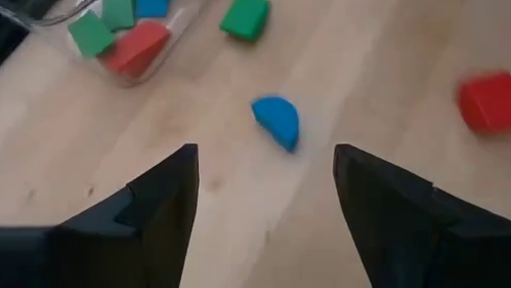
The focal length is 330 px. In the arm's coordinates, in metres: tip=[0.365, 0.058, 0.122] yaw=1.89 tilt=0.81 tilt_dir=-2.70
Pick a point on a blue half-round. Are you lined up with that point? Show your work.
Blue half-round: at (277, 120)
Where the gripper would land if it went straight down: (274, 218)
Offset right in the image ≈ 0.006 m
Offset up in the image ≈ 0.058 m
Image right, in the arm's axes = (cos(yaw), sin(yaw)) = (cos(1.89), sin(1.89)) = (-0.314, 0.949)
Image up, in the arm's axes = (-sin(yaw), cos(yaw)) = (-0.949, -0.314)
Move = offset right × image right + offset up × image up = 0.006 × (-0.314, 0.949) + 0.058 × (-0.949, -0.314) = (-0.057, -0.013) m
Goal = tip + move = (0.365, 0.058) + (-0.057, -0.013) = (0.308, 0.045) m
Distance to move = √((-0.057)² + (-0.013)²) = 0.058 m
Lined up (within 0.02 m)? 0.058 ≥ 0.02, so no
